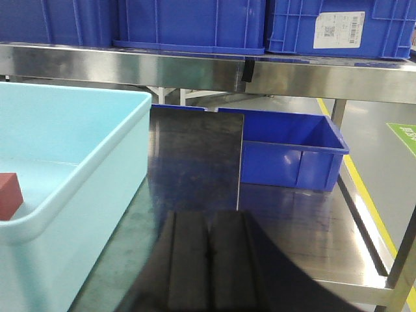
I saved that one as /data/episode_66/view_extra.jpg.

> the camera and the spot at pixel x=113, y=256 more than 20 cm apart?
Yes
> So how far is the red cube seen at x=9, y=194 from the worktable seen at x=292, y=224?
About 86.3 cm
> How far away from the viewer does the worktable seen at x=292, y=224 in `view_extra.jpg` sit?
About 101.8 cm
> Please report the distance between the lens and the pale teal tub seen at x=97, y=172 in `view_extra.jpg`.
About 25.3 cm
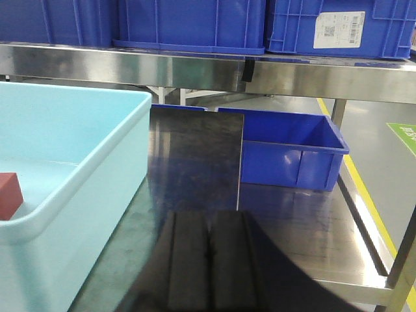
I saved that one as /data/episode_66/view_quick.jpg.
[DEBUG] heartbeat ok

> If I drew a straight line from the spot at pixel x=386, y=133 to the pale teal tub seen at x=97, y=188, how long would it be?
About 282.9 cm
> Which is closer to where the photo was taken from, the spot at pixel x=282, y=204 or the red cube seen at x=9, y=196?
The red cube seen at x=9, y=196
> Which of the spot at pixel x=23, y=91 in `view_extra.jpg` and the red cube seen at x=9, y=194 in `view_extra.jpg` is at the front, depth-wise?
The red cube seen at x=9, y=194 in `view_extra.jpg`
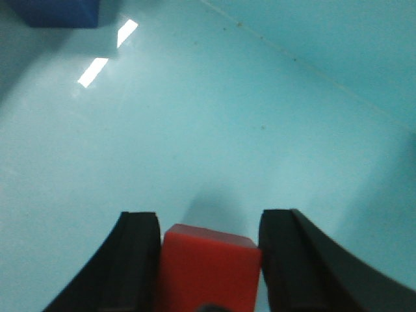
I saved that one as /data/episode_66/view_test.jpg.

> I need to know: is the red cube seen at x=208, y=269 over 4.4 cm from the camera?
Yes
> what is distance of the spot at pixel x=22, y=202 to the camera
About 16.1 cm
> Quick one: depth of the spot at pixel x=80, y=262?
About 15.7 cm
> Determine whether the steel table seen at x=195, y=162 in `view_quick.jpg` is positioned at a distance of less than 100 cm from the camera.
Yes
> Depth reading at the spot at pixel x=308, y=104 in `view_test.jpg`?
About 17.1 cm
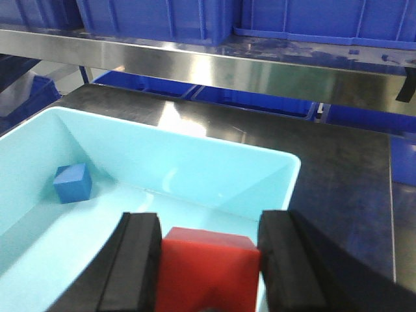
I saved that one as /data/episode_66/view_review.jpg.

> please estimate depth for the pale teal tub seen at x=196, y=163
About 37.4 cm
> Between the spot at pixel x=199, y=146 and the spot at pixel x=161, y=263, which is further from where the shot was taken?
The spot at pixel x=199, y=146
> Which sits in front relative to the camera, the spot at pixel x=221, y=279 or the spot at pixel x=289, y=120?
The spot at pixel x=221, y=279
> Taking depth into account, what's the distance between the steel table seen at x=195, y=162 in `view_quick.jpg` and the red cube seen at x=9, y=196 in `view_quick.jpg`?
About 22.0 cm
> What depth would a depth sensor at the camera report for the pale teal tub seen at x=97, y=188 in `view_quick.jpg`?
About 25.7 cm
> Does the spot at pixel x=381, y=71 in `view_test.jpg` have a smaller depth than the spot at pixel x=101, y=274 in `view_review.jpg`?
No
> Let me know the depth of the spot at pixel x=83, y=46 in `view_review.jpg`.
About 65.7 cm
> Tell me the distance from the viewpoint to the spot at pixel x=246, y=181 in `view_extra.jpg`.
About 115.8 cm
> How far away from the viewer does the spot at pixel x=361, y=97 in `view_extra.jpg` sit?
About 58.0 cm
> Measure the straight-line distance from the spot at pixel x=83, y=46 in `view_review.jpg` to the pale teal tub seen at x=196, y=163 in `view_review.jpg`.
About 43.2 cm
